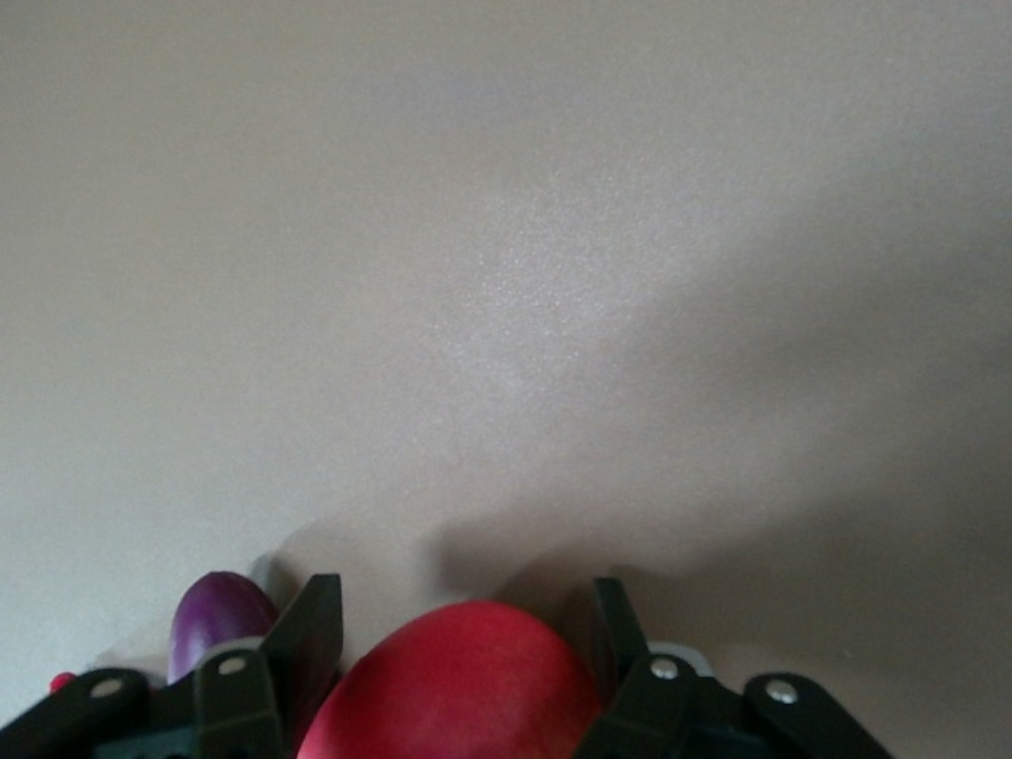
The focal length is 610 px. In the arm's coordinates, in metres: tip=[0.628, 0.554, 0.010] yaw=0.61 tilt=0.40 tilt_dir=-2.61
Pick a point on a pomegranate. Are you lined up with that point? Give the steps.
Pomegranate: at (449, 688)
Spot straight below the gripper: (469, 604)
Error right in the picture ≈ 0.010 m, ignoring height (the point only appears left of the landing spot because of the viewpoint)
Error up in the picture ≈ -0.002 m
Picture right, in the arm's axes = (cos(yaw), sin(yaw)) = (cos(0.61), sin(0.61)) = (0.820, 0.573)
Picture up, in the arm's axes = (-sin(yaw), cos(yaw)) = (-0.573, 0.820)
Move = error right × picture right + error up × picture up = 0.010 × (0.820, 0.573) + (-0.002) × (-0.573, 0.820) = (0.009, 0.004) m
New position = tip + move = (0.628, 0.554) + (0.009, 0.004) = (0.637, 0.558) m
Distance to move = √(0.009² + 0.004²) = 0.010 m
Lined up (within 0.02 m)? 0.010 < 0.02, so yes
